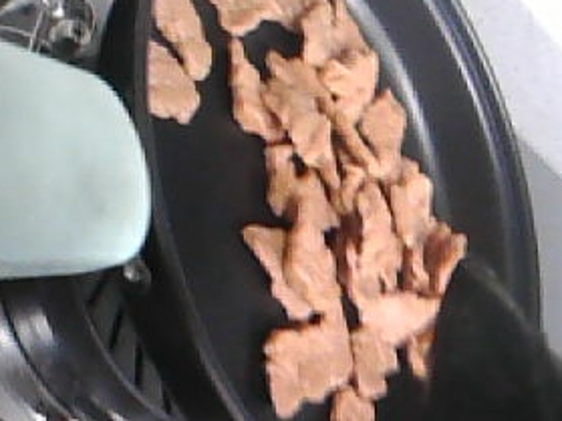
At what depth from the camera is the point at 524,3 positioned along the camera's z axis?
595 mm

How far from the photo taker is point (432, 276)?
0.275 metres

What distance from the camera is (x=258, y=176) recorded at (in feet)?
0.795

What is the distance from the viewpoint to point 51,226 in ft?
0.408

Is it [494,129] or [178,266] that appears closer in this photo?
[178,266]

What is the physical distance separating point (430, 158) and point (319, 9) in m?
0.070

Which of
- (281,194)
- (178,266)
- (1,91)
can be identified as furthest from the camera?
(281,194)

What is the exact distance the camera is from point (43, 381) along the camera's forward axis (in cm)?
23.5

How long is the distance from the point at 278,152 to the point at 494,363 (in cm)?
14.5

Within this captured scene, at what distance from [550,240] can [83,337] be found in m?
0.373

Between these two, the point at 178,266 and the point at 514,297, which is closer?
the point at 178,266

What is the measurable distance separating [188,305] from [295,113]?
0.277ft

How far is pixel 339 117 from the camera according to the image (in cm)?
26.0

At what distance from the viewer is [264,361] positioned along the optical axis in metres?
0.230

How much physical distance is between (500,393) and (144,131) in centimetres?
9.3

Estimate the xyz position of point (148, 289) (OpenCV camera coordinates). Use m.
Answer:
(-0.025, 0.015, 0.183)

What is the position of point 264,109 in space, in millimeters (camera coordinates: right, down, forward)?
(-4, -25, 244)

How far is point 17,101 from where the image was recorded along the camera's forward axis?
0.122m

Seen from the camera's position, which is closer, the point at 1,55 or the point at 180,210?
the point at 1,55

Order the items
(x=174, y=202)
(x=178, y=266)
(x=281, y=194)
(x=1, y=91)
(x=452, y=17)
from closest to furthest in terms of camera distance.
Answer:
(x=1, y=91) → (x=178, y=266) → (x=174, y=202) → (x=281, y=194) → (x=452, y=17)

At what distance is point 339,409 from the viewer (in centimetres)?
24.6

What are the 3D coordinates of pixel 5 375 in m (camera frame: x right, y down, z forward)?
(-0.064, 0.038, 0.228)

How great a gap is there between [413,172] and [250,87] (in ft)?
0.196
